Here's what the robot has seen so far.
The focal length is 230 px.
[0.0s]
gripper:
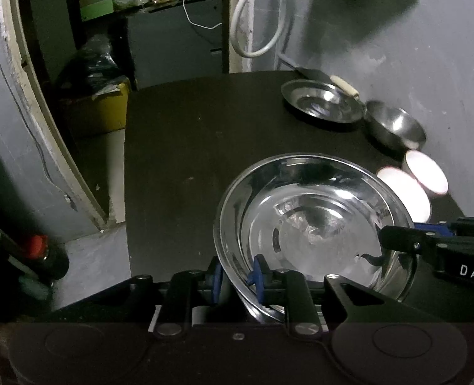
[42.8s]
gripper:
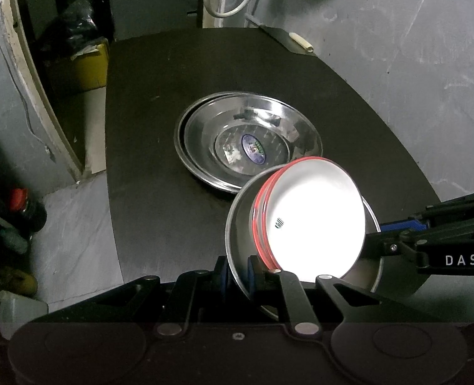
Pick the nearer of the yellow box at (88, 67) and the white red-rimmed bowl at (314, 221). The white red-rimmed bowl
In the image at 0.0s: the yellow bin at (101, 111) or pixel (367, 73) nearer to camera Pixel (367, 73)
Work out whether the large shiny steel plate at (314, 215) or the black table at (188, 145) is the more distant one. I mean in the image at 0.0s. The black table
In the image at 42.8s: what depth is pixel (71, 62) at 1.136 m
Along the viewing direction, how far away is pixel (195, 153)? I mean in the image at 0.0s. 0.310 m
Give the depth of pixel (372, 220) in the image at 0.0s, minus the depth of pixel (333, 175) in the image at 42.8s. 0.027 m
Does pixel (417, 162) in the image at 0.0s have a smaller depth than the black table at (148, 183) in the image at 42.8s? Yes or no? No
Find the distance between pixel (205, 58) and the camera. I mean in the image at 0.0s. 1.008 m
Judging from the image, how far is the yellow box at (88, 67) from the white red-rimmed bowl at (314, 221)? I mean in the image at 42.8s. 1.819 m
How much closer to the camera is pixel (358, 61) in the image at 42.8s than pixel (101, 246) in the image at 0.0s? 0.608 m
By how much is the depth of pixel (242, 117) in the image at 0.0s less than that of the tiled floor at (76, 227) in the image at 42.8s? 0.560 m
